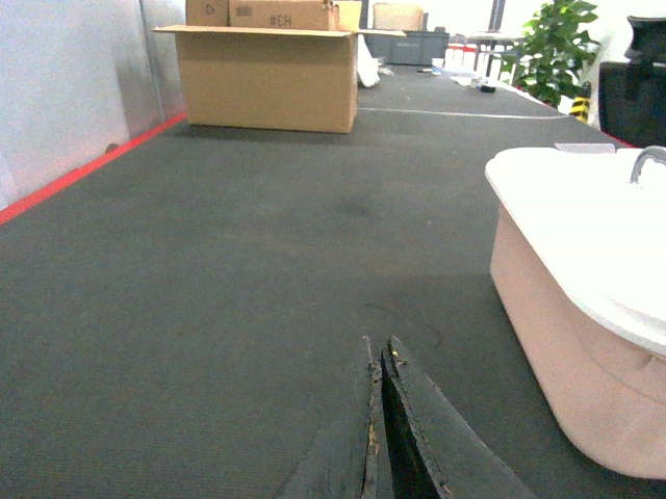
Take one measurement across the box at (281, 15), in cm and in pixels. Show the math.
Physical size ≈ 27.3 cm
Endpoints: (230, 15), (338, 15)
Size in pixels = 338 − 230 = 108 px
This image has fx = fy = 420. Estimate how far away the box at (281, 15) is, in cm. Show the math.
Distance from the camera = focal length × physical size ÷ size in pixels = 420 × 27.3 ÷ 108 = 106.2 cm
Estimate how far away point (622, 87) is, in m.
1.577
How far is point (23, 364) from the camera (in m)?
0.388
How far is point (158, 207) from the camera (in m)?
0.702
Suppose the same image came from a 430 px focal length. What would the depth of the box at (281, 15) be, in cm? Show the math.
Distance from the camera = focal length × physical size ÷ size in pixels = 430 × 27.3 ÷ 108 = 108.7 cm
